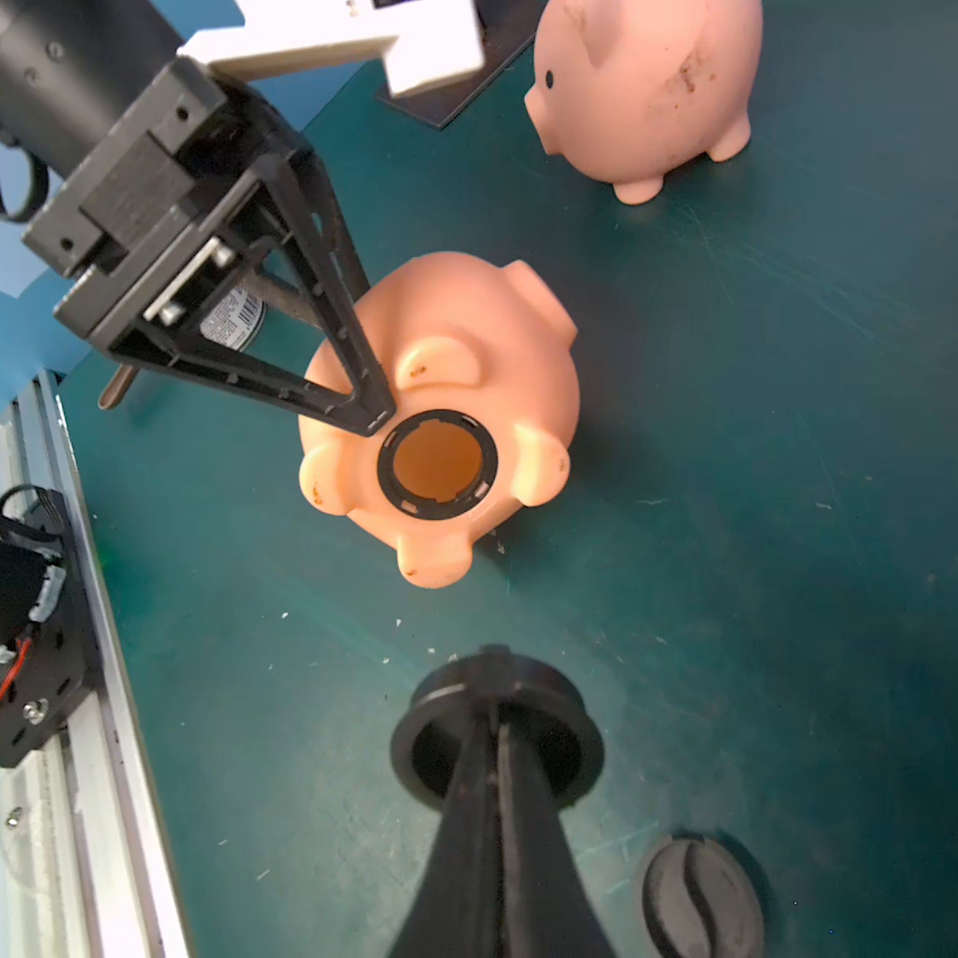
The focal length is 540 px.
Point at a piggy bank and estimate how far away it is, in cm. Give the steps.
Location: (471, 330)
Edge pixels: (357, 524), (546, 286)
Apparent size = sqrt((546 - 357)^2 + (524 - 286)^2) = 304 px
Physical size ≈ 11.0 cm
Distance = focal length * physical size / apparent size = 540 * 11.0 / 304 = 19.5 cm
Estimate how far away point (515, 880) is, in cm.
6.1
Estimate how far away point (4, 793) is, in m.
0.309
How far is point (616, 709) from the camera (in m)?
0.199
